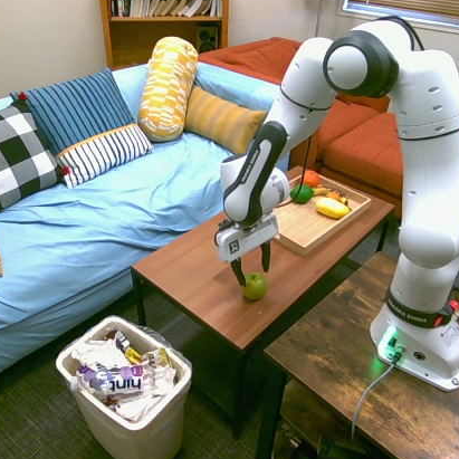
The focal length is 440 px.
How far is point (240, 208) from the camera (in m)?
0.972
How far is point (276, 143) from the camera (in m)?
0.884
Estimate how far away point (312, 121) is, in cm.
87.9
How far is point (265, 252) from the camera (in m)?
1.218
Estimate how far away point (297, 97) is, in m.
0.853
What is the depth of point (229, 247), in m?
1.122
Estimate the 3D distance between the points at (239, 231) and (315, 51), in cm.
48.6
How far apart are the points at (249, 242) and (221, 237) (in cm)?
9.1
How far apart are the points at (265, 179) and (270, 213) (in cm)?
26.7
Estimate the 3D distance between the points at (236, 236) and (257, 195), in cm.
20.6
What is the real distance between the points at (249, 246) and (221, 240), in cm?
9.4
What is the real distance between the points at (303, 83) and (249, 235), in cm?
45.0
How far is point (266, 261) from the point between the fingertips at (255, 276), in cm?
5.1
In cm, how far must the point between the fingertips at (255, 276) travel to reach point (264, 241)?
10.1
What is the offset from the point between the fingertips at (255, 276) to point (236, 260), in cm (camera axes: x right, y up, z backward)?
-5.5, 5.0, 7.1
